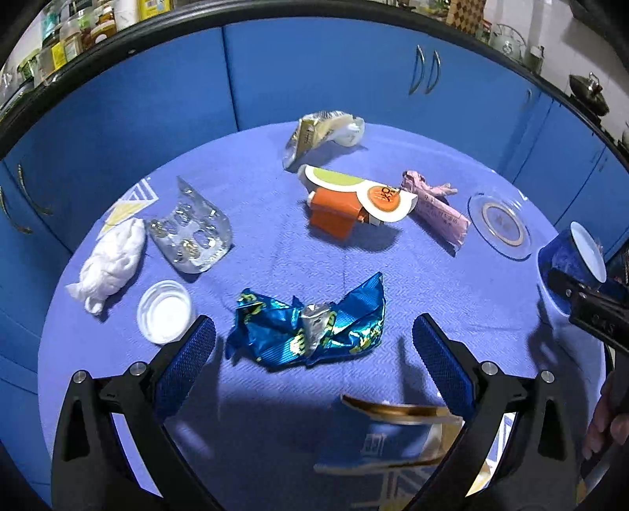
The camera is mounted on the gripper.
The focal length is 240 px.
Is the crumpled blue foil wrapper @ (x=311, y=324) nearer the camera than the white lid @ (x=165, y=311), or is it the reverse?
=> crumpled blue foil wrapper
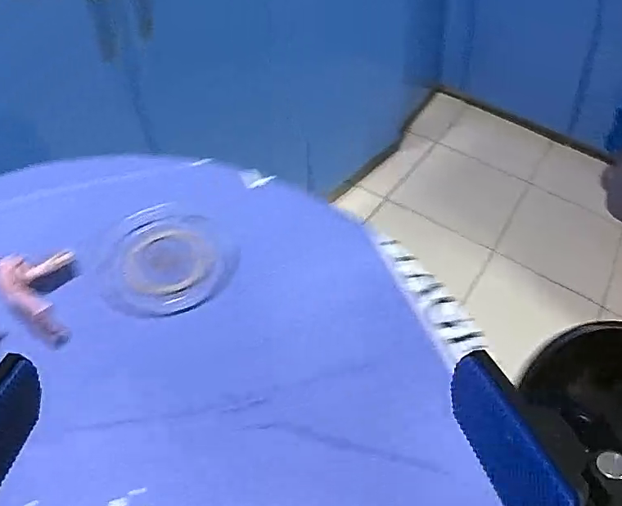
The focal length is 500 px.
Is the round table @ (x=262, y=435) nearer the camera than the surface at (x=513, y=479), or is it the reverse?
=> surface at (x=513, y=479)
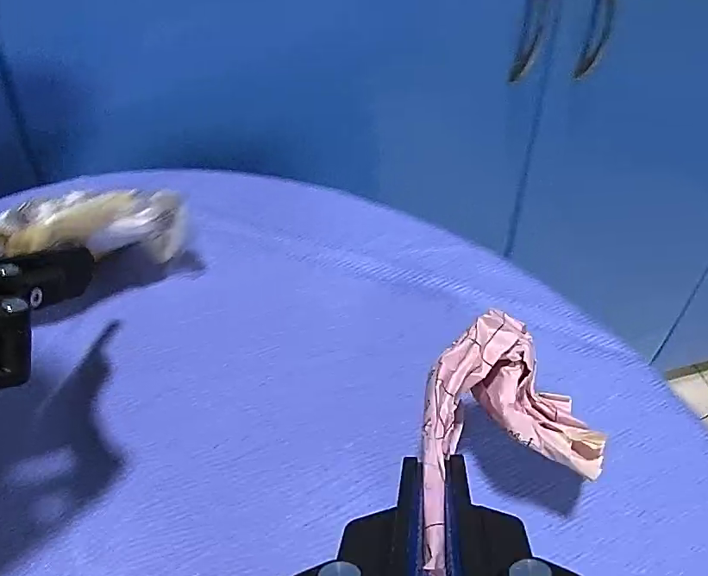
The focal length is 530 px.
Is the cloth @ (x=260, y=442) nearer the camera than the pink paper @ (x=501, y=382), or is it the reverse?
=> pink paper
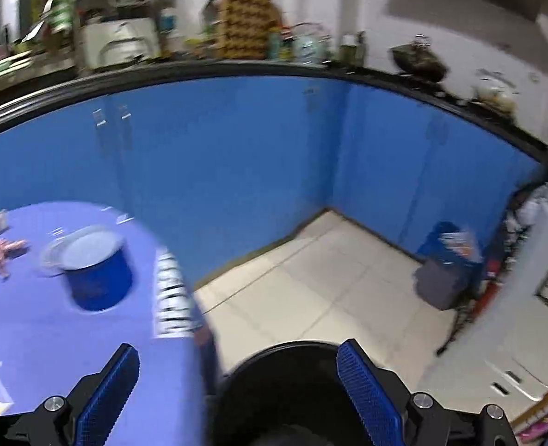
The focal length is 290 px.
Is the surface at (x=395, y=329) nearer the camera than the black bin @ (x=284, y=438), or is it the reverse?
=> black bin @ (x=284, y=438)
